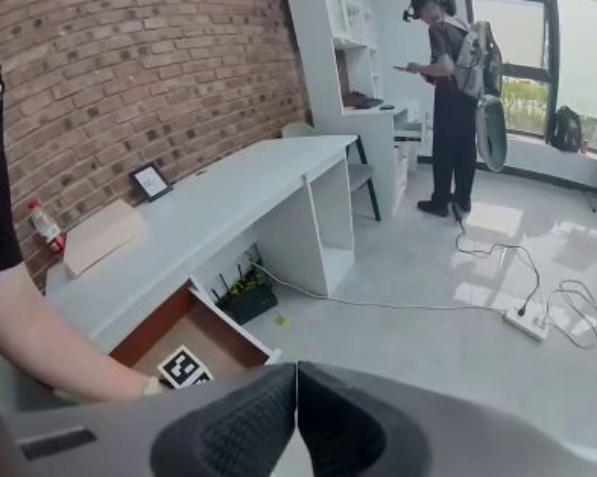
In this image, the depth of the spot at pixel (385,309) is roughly 1.1 m.
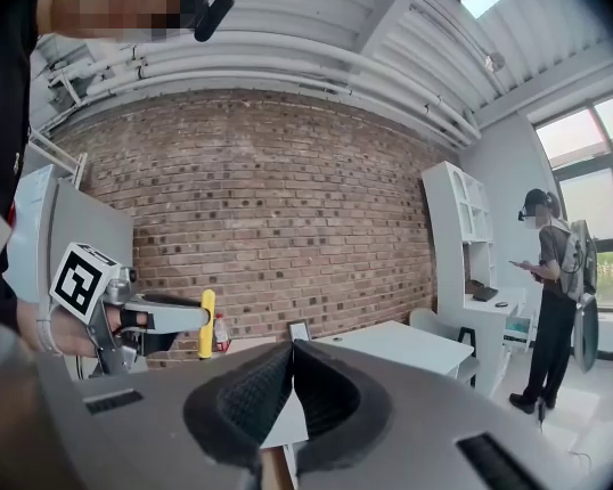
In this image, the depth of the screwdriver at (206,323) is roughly 0.2 m.
